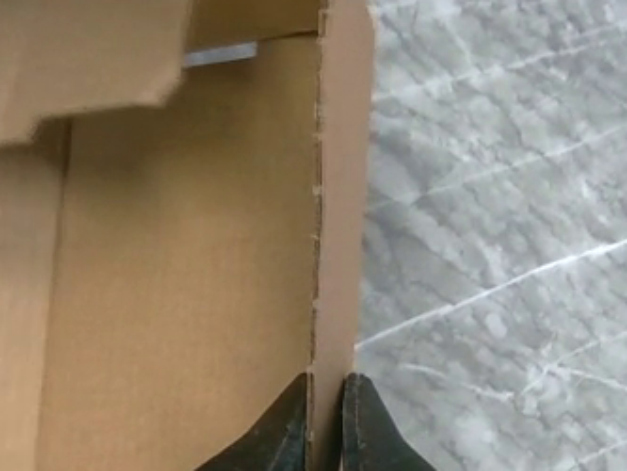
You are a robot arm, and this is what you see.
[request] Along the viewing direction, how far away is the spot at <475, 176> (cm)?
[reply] about 26 centimeters
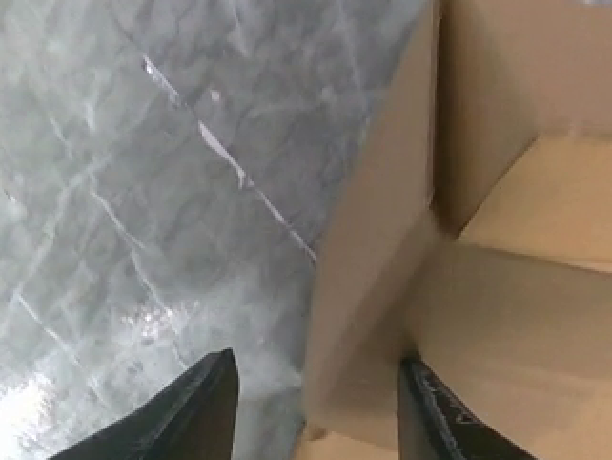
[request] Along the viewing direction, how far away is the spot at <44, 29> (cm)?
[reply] about 19 centimeters
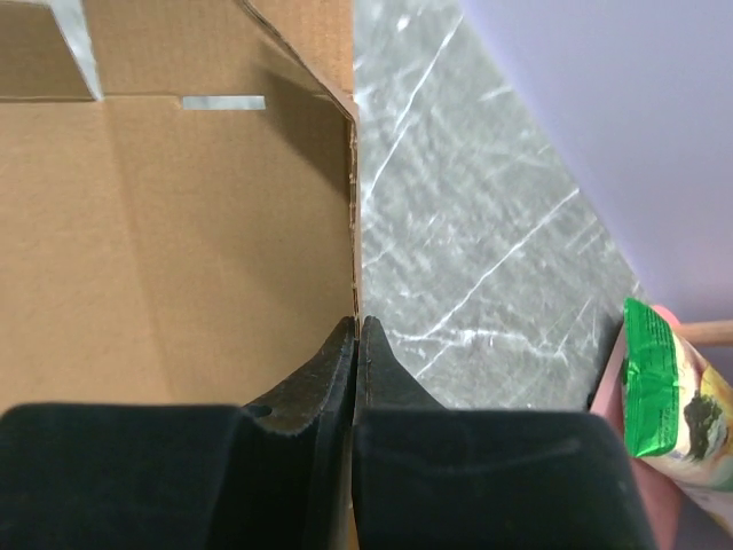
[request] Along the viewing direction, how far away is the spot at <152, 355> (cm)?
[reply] about 17 centimeters
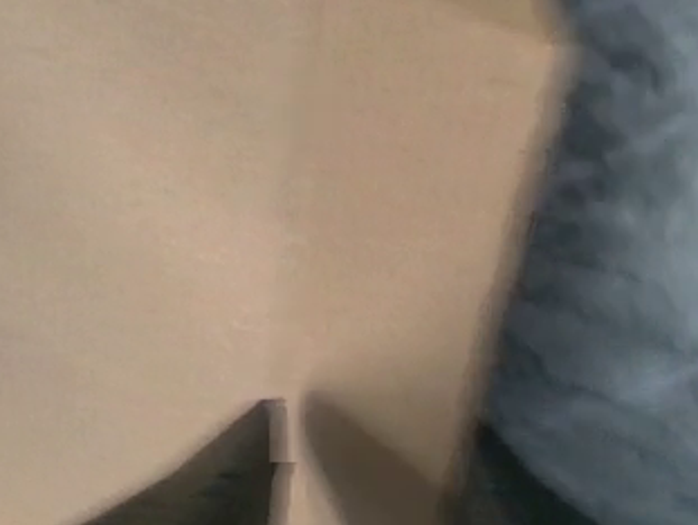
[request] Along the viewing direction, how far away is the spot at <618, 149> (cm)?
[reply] about 13 centimeters
